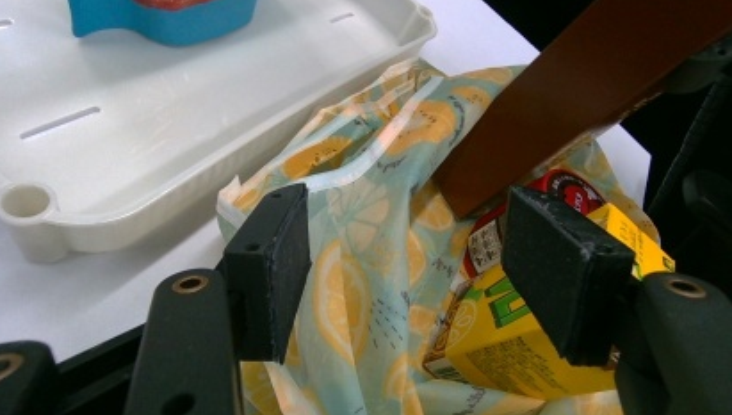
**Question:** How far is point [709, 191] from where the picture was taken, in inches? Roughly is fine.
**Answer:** About 15 in

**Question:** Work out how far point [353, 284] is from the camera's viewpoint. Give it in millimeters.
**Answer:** About 144 mm

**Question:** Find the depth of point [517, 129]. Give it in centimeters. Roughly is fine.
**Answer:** About 22 cm

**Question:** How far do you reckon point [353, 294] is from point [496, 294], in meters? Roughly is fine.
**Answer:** About 0.09 m

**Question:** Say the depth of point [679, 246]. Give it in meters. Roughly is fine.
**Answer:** About 0.40 m

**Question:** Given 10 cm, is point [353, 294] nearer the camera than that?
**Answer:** No

